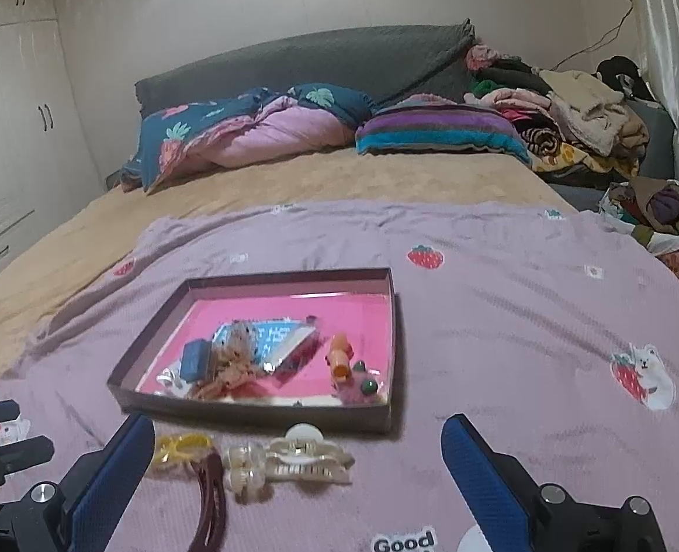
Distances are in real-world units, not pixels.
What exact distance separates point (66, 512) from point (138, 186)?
5.814ft

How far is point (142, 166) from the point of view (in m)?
1.311

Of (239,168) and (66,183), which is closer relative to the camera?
(239,168)

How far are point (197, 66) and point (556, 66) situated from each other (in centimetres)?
223.4

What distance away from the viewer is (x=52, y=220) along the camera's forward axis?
1.965 meters

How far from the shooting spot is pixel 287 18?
5.998 ft

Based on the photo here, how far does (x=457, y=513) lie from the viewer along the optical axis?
0.699ft

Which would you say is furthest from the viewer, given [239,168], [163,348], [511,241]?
[239,168]

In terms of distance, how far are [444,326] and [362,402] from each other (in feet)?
0.498

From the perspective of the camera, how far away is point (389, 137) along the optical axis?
118.9 centimetres

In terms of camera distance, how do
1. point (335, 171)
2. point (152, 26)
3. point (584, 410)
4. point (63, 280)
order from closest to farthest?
point (584, 410)
point (63, 280)
point (335, 171)
point (152, 26)

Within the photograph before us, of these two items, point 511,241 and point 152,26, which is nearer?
point 511,241

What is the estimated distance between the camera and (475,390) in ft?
1.027

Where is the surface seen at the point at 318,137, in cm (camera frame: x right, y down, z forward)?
(-7.2, -54.5, 133.6)

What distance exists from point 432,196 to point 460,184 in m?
0.123

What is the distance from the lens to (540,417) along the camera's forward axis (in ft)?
0.895

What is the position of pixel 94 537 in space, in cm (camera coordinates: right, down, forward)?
(-5.6, 6.0, 5.2)

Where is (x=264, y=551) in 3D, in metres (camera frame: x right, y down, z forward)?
(-0.049, 0.200, 0.201)

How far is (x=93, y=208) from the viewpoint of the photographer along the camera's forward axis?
135.9 centimetres

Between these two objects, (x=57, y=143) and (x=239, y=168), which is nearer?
(x=239, y=168)

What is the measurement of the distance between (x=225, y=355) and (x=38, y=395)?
304 mm

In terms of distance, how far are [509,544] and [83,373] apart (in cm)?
50.5

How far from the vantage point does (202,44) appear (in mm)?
1921
